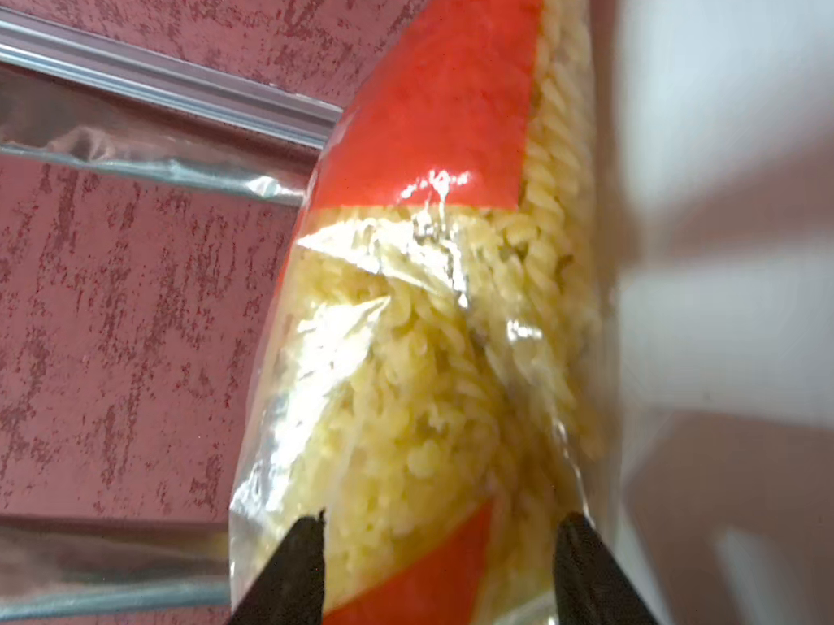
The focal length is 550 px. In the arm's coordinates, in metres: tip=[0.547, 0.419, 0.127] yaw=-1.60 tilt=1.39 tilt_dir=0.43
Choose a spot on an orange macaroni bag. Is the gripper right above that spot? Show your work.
Orange macaroni bag: at (426, 410)
Going straight down, the gripper lands at: (437, 550)
Error right in the picture ≈ 0.001 m
Error up in the picture ≈ 0.022 m
Picture right, in the arm's axes = (cos(yaw), sin(yaw)) = (cos(-1.60), sin(-1.60)) = (-0.029, -1.000)
Picture up, in the arm's axes = (-sin(yaw), cos(yaw)) = (1.000, -0.029)
Move = error right * picture right + error up * picture up = 0.001 * (-0.029, -1.000) + 0.022 * (1.000, -0.029) = (0.022, -0.002) m
Target = tip + move = (0.547, 0.419) + (0.022, -0.002) = (0.569, 0.417) m
Length of the move = sqrt(0.022^2 + (-0.002)^2) = 0.022 m
Lined up (within 0.02 m)? 0.022 >= 0.02, so no
